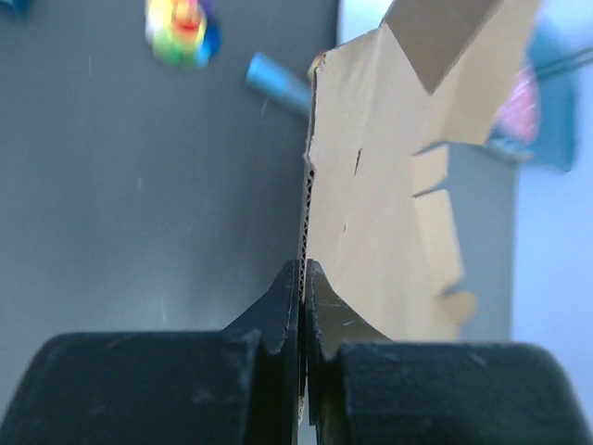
* **the point at (107, 319)/the point at (546, 173) farther from lens:** The point at (546, 173).
* **the point at (578, 260)/the point at (296, 292) farther from lens:** The point at (578, 260).
* **the point at (25, 39)/the point at (405, 192) farther from lens:** The point at (405, 192).
* **line length the point at (296, 292) to the point at (405, 192):** 17.1 inches.
